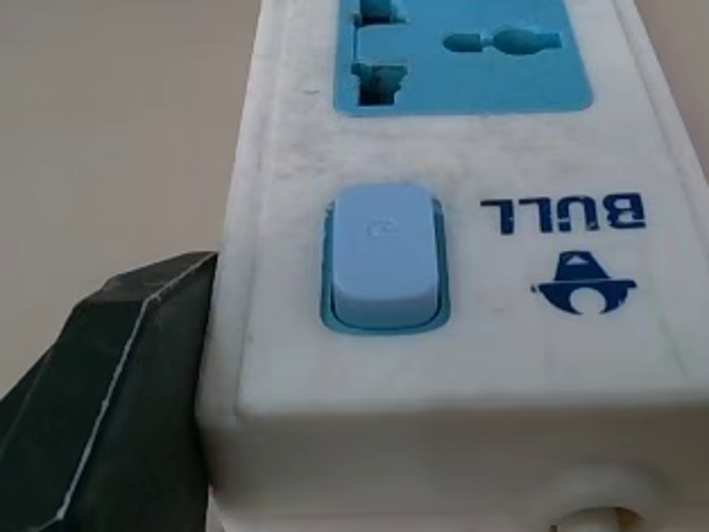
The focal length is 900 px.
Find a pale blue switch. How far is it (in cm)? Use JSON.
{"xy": [383, 272], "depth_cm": 8.2}
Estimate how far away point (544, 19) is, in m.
0.119
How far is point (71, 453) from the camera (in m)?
0.061
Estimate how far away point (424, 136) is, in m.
0.101
